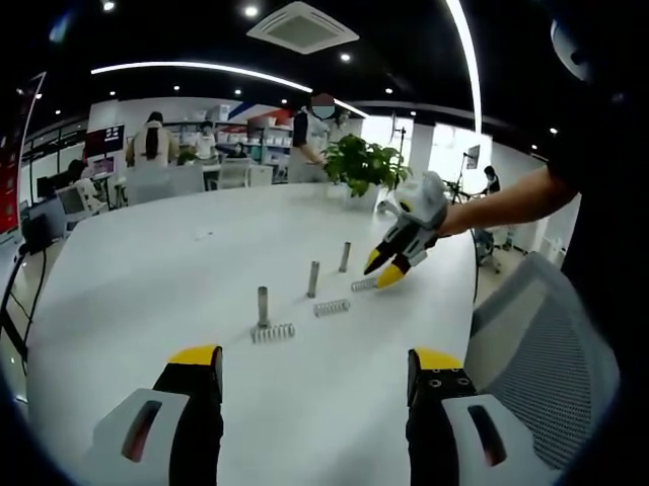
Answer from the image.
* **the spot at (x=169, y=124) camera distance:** 3235 mm
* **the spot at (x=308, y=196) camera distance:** 1057 mm
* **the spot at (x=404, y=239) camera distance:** 355 mm
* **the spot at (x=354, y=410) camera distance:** 162 mm
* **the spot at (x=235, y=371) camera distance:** 186 mm
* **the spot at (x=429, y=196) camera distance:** 277 mm
